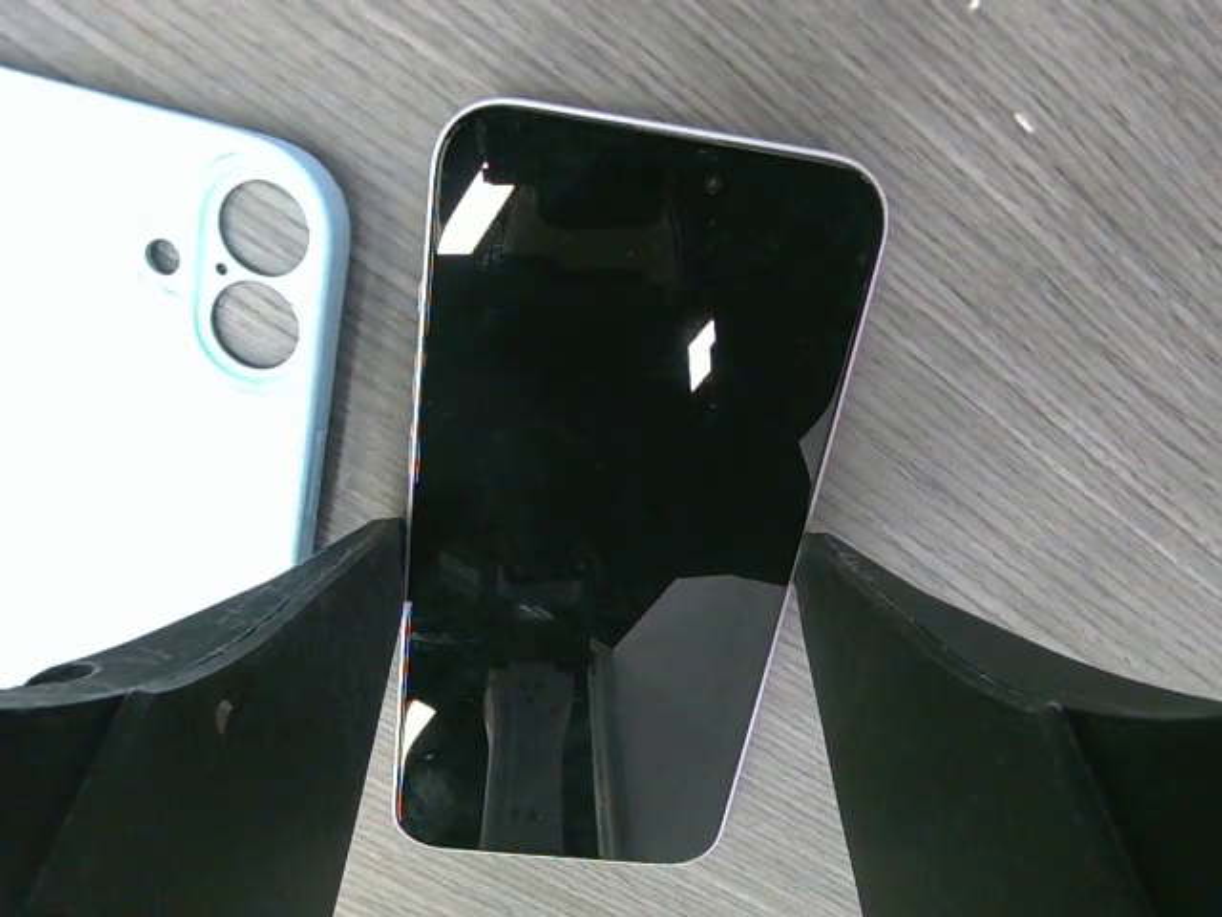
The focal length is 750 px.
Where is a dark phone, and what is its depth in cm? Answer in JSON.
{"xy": [646, 291], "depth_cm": 13.2}
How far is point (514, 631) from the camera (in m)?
0.156
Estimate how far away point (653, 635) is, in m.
0.158
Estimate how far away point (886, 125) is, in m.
0.130
